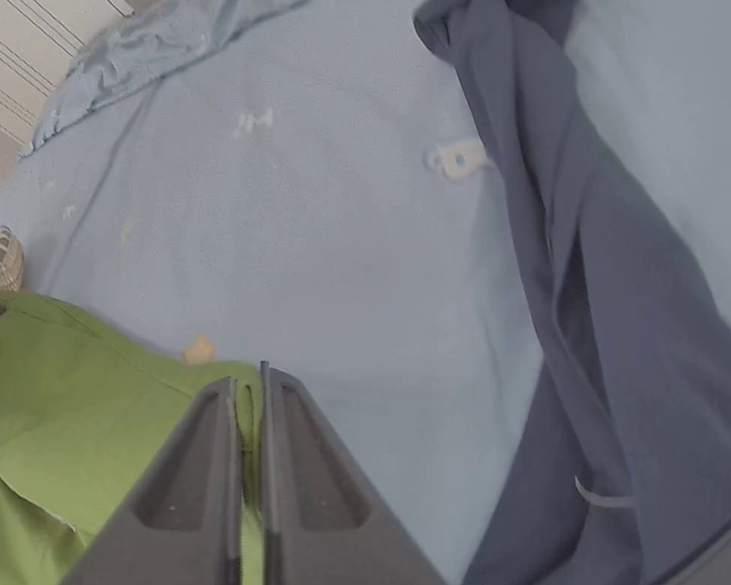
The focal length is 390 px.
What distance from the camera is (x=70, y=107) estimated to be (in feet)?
2.252

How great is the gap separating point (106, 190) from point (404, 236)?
1.486ft

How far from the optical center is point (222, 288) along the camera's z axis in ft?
0.963

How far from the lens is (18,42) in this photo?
0.919m

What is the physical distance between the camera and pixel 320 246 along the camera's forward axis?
10.63 inches

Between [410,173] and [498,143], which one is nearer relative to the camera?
[498,143]

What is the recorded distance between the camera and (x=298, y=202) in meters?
0.293

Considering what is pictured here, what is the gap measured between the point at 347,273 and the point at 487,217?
0.301ft

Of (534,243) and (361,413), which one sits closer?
(534,243)

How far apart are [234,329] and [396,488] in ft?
0.497

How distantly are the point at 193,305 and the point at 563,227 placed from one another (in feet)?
0.863

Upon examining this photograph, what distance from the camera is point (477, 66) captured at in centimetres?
21.1

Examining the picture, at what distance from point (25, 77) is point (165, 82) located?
145.9 centimetres

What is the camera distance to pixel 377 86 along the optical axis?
30.3cm

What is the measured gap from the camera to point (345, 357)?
23.4 cm

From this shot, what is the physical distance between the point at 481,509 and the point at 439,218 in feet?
0.509

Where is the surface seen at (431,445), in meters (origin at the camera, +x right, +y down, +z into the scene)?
(0.034, 0.075, 0.198)

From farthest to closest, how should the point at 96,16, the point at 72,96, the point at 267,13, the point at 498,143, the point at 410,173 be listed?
the point at 96,16 > the point at 72,96 > the point at 267,13 > the point at 410,173 > the point at 498,143

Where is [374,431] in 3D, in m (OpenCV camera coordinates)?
(0.007, 0.073, 0.212)

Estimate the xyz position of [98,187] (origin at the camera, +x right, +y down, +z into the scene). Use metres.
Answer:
(-0.399, -0.143, 0.475)

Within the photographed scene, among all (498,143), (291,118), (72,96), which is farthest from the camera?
(72,96)

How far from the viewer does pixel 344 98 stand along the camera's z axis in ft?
1.032

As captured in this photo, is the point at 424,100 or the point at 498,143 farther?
the point at 424,100
